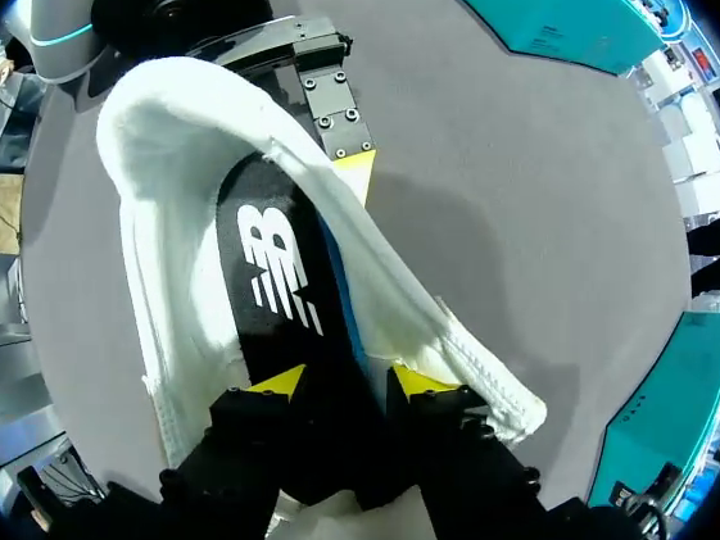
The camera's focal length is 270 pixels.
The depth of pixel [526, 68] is 173 mm.
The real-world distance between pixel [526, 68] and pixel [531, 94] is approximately 38 mm.
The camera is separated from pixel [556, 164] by 170 mm.
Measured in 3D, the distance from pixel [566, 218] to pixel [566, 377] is 130 mm.
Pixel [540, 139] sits 170 mm from the camera.
